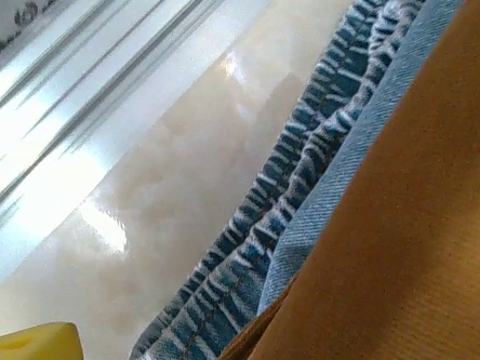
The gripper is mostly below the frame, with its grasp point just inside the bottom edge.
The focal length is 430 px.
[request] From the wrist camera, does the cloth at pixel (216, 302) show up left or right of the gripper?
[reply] left
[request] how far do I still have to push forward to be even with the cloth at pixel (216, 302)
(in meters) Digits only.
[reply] 0.046
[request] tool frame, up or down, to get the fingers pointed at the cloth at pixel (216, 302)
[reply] down
